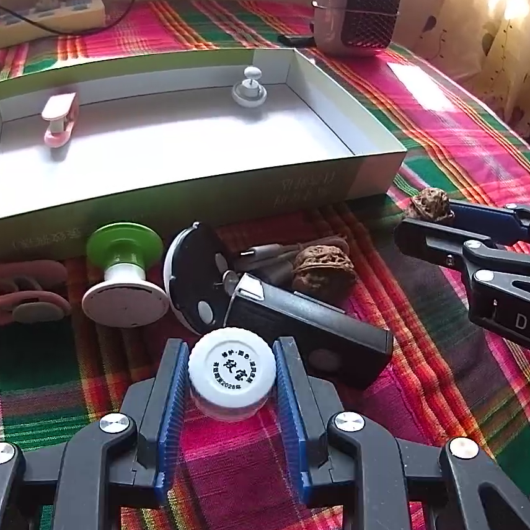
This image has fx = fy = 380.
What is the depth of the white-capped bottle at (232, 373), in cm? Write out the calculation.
Physical size ≈ 2.9 cm
Endpoints: (232, 327), (232, 421)
Apparent size = 421 - 327 = 94 px
Depth = focal length * physical size / apparent size = 380 * 2.9 / 94 = 11.7 cm
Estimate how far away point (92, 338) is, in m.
0.150
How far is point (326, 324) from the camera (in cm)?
13.7
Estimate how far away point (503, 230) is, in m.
0.159
